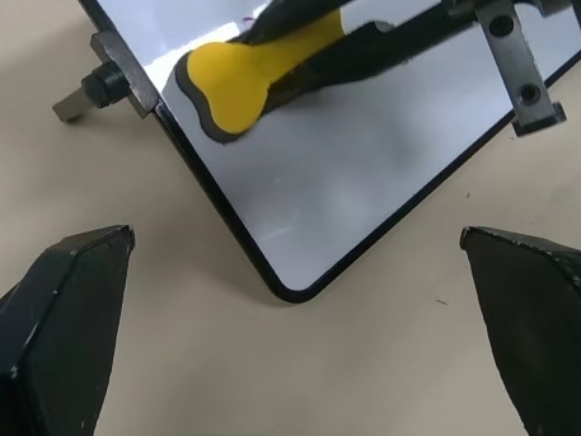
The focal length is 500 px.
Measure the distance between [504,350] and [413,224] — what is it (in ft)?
0.433

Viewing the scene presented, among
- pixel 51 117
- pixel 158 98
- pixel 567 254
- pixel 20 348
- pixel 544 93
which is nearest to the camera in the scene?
pixel 20 348

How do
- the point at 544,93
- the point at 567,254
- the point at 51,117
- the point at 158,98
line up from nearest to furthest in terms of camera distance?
the point at 567,254 < the point at 544,93 < the point at 158,98 < the point at 51,117

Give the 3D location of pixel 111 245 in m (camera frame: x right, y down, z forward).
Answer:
(-0.033, 0.005, 0.090)

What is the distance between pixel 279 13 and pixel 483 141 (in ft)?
0.420

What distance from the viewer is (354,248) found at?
20.6 cm

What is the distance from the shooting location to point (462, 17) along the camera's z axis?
0.469 ft

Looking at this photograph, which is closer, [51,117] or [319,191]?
[319,191]

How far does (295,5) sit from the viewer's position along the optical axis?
162mm

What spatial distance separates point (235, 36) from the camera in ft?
0.602

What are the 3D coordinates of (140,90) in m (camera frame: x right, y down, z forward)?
(-0.051, -0.044, 0.167)

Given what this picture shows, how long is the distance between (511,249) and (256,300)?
0.123m

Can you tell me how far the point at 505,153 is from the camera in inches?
9.74

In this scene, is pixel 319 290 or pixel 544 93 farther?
pixel 319 290

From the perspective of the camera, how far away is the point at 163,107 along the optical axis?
171mm

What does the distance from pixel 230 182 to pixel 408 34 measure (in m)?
0.078

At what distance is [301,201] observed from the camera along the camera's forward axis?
0.196m

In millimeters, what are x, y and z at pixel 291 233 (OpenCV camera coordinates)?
(0, 6, 194)

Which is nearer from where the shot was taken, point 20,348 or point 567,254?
point 20,348

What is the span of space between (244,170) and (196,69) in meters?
0.040

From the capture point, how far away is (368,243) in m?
0.209

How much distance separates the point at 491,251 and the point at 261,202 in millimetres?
103

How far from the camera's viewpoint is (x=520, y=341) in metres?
0.087
